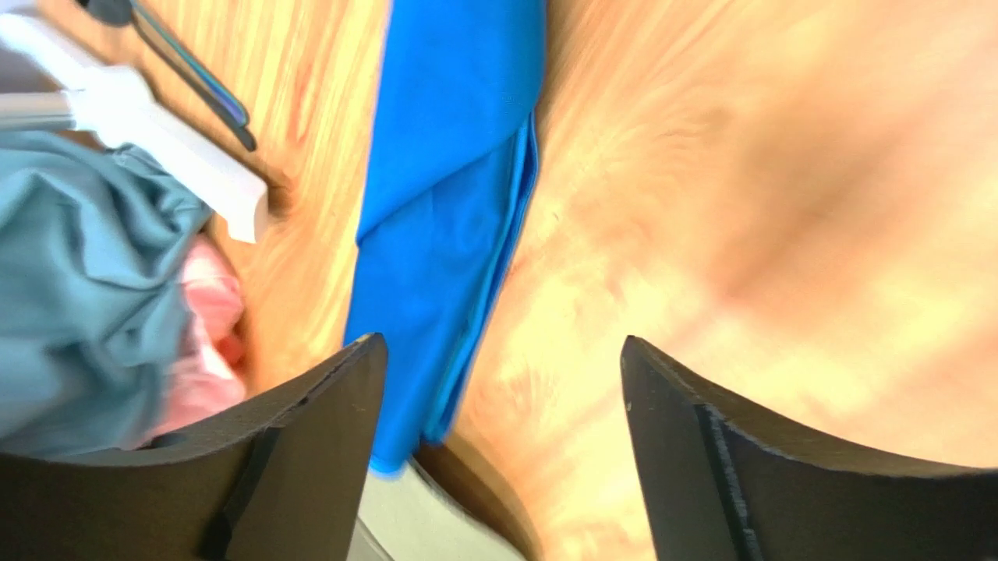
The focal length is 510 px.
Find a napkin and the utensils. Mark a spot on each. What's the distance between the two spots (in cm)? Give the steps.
Napkin: pixel (451, 234), depth ~ 23.2 cm
Utensils: pixel (188, 65), depth ~ 34.8 cm
Offset across the image ~ 23.5 cm
Depth offset = 34.8 - 23.2 = 11.6 cm
Straight-line distance = sqrt(offset across the image**2 + depth offset**2) = sqrt(23.5**2 + 11.6**2) = 26.2 cm
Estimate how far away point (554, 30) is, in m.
0.20
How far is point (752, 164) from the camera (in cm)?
17.9
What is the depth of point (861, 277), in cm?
17.1
